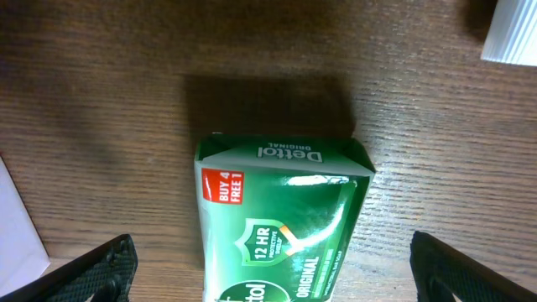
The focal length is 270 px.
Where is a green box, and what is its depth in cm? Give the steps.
Pixel: (282, 185)
Edges: (200, 218), (357, 218)
Size in pixels = 357 - 200 = 157 px
Physical size: about 5.1 cm
Depth = focal length * physical size / size in pixels = 270 * 5.1 / 157 = 8.8 cm
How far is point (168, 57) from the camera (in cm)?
8.9
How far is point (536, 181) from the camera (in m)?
0.118
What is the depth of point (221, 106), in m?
0.098
